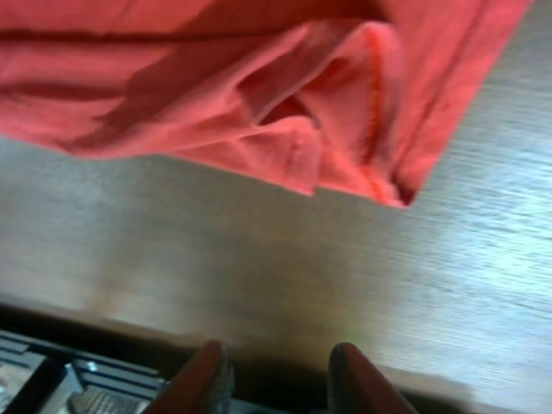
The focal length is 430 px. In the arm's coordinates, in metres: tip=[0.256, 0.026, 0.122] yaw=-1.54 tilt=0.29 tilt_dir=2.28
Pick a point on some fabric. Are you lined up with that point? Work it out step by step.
Fabric: at (289, 77)
Going straight down, the gripper lands at: (339, 138)
Error right in the image ≈ -0.022 m
Error up in the image ≈ 0.028 m
Image right, in the arm's axes = (cos(yaw), sin(yaw)) = (cos(-1.54), sin(-1.54)) = (0.031, -1.000)
Image up, in the arm's axes = (-sin(yaw), cos(yaw)) = (1.000, 0.031)
Move = error right × image right + error up × image up = -0.022 × (0.031, -1.000) + 0.028 × (1.000, 0.031) = (0.027, 0.023) m
New position = tip + move = (0.256, 0.026) + (0.027, 0.023) = (0.283, 0.049) m
Length of the move = √(0.027² + 0.023²) = 0.035 m
Lined up (within 0.02 m)? 0.035 ≥ 0.02, so no
